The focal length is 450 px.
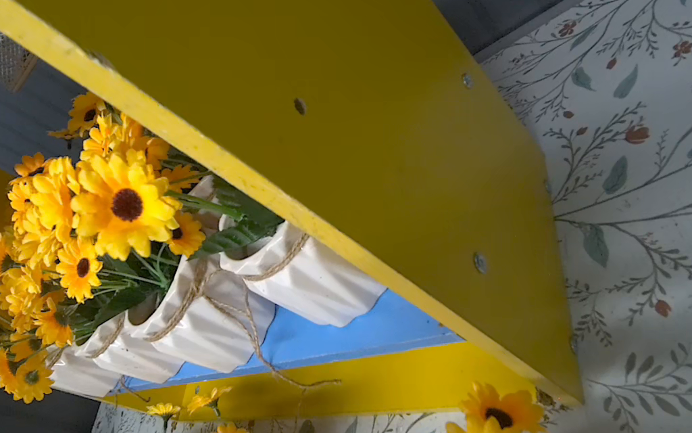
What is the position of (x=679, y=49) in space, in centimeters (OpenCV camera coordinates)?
(26.2, -12.3, 37.6)

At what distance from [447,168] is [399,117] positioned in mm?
45

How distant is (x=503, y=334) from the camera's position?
0.247m

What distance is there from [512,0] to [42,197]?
1.652 feet

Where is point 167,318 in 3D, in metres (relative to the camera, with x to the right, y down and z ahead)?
(-0.120, 0.063, 0.296)

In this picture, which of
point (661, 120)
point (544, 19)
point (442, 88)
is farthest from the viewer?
point (544, 19)

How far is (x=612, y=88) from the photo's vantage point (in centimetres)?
40.0

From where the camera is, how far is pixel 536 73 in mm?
468

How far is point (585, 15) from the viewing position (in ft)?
1.495

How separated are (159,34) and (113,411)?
0.826 meters

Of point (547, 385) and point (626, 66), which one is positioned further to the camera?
point (626, 66)

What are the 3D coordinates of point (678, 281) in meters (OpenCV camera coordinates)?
(0.213, 0.039, 0.306)

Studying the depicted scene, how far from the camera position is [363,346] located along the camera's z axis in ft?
0.888

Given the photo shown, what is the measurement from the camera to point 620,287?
0.327 m

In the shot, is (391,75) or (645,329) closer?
(391,75)

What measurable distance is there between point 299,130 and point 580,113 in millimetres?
335

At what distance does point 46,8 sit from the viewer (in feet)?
0.347

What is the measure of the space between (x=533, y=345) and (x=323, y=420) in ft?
0.837

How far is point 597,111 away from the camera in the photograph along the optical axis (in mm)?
401

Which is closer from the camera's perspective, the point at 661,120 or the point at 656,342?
the point at 656,342

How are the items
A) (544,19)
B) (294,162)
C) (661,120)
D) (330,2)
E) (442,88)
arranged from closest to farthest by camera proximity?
(294,162) < (330,2) < (442,88) < (661,120) < (544,19)

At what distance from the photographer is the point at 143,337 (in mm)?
305

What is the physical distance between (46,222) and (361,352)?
0.591 ft
